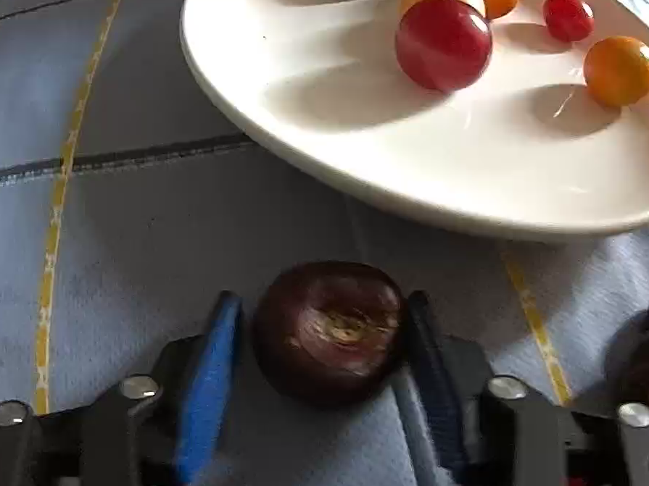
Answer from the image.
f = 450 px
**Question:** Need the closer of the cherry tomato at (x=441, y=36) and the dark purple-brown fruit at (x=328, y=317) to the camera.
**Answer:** The dark purple-brown fruit

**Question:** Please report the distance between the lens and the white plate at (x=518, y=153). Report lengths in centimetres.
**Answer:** ~16.6 centimetres

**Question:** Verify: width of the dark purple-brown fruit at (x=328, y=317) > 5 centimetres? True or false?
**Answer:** False

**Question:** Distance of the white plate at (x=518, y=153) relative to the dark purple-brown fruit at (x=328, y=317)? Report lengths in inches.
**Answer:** ~4.2 inches

